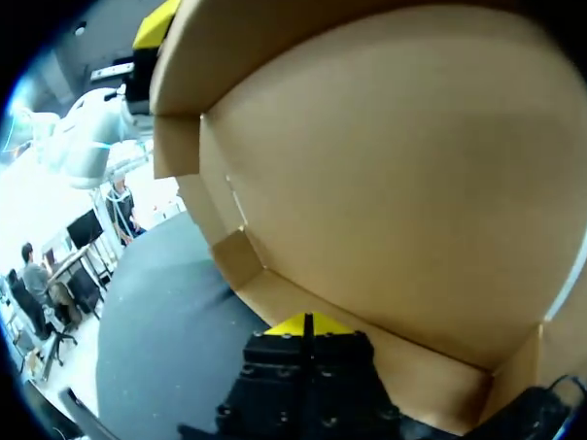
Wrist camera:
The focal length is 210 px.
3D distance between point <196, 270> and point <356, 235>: 19.7 cm.
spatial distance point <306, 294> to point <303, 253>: 3.9 cm.
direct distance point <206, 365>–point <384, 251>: 11.9 cm.
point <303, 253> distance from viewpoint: 11.7 cm.
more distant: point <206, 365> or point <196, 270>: Point <196, 270>.
